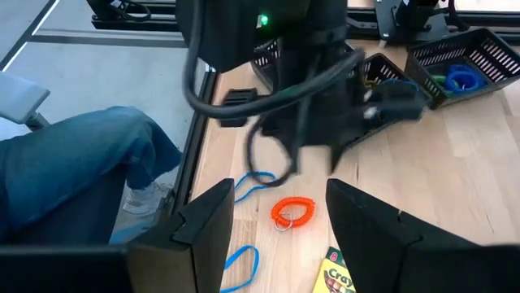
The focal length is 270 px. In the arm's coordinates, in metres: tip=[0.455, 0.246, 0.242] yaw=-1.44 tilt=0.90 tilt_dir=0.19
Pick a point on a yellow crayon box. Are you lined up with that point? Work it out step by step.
Yellow crayon box: at (335, 280)
Spot straight below the gripper: (280, 264)
Error right in the image ~ 0.062 m
Error up in the image ~ -0.017 m
Image right, in the arm's axes = (cos(yaw), sin(yaw)) = (cos(-1.44), sin(-1.44)) = (0.130, -0.991)
Image up, in the arm's axes = (-sin(yaw), cos(yaw)) = (0.991, 0.130)
Move = error right * image right + error up * image up = 0.062 * (0.130, -0.991) + (-0.017) * (0.991, 0.130) = (-0.009, -0.064) m
Goal = tip + move = (0.455, 0.246) + (-0.009, -0.064) = (0.446, 0.182) m
Length of the move = sqrt((-0.009)**2 + (-0.064)**2) = 0.065 m
Lined up (within 0.02 m)? 0.065 >= 0.02, so no
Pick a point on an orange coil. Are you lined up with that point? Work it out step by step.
Orange coil: at (296, 200)
Spot straight below the gripper: (280, 264)
Error right in the image ~ 0.025 m
Error up in the image ~ 0.080 m
Image right, in the arm's axes = (cos(yaw), sin(yaw)) = (cos(-1.44), sin(-1.44)) = (0.130, -0.991)
Image up, in the arm's axes = (-sin(yaw), cos(yaw)) = (0.991, 0.130)
Move = error right * image right + error up * image up = 0.025 * (0.130, -0.991) + 0.080 * (0.991, 0.130) = (0.083, -0.014) m
Goal = tip + move = (0.455, 0.246) + (0.083, -0.014) = (0.538, 0.232) m
Length of the move = sqrt(0.083**2 + (-0.014)**2) = 0.084 m
Lined up (within 0.02 m)? 0.084 >= 0.02, so no
